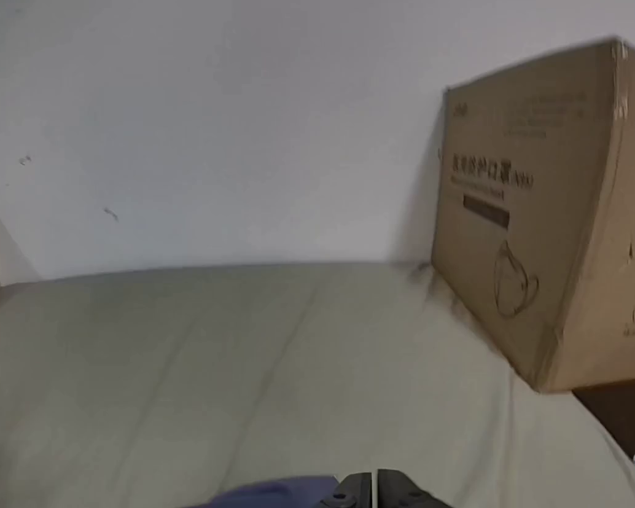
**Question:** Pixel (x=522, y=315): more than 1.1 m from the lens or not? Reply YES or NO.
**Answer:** NO

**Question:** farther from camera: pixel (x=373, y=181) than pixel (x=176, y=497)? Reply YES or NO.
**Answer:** YES

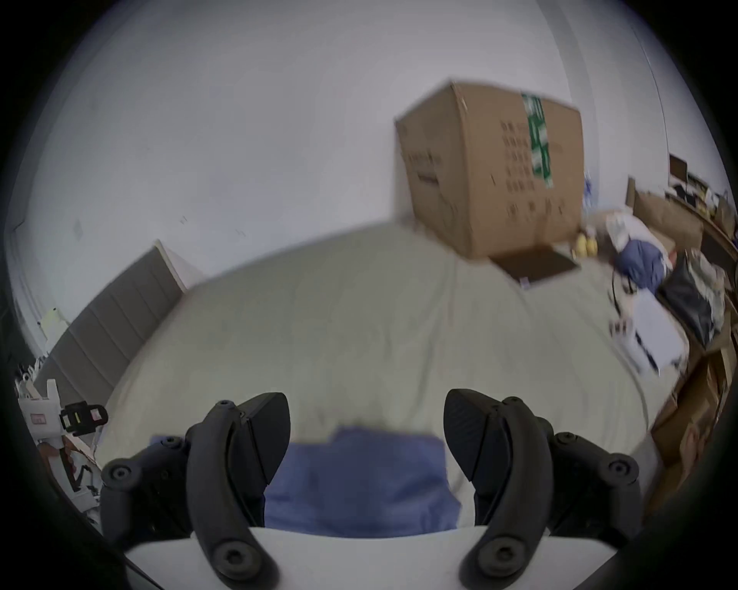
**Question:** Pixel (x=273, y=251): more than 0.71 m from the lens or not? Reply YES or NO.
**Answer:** YES

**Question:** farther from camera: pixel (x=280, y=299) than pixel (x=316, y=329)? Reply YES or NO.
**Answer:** YES

